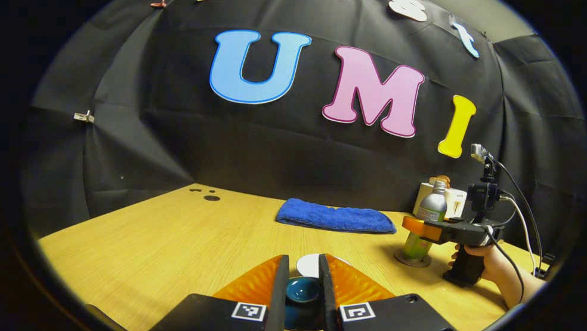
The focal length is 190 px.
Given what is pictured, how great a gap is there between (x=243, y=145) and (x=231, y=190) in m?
0.22

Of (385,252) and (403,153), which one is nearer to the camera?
(385,252)

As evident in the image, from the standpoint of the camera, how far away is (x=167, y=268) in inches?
7.83

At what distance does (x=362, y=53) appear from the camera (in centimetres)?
57.0

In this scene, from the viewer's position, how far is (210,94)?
1.900ft

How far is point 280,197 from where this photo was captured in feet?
2.36

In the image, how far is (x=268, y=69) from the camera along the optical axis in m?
0.57

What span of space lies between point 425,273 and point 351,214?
34.2cm

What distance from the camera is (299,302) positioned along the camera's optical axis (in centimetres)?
9.4

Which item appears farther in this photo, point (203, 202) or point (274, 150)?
point (274, 150)

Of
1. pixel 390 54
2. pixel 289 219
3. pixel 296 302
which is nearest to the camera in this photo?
pixel 296 302

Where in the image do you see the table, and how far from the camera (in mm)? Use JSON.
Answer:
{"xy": [161, 248], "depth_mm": 243}

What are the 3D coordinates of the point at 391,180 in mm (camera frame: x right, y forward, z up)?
(384, 695, -65)

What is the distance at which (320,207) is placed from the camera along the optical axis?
2.076ft

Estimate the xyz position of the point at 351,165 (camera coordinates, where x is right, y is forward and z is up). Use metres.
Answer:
(0.210, 0.679, 0.002)

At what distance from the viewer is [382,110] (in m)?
0.62

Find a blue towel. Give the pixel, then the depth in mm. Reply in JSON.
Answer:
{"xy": [334, 217], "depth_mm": 538}

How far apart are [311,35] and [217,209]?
0.73 meters

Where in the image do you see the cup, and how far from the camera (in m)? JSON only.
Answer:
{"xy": [303, 291], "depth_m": 0.103}

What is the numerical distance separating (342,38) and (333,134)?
1.415 feet
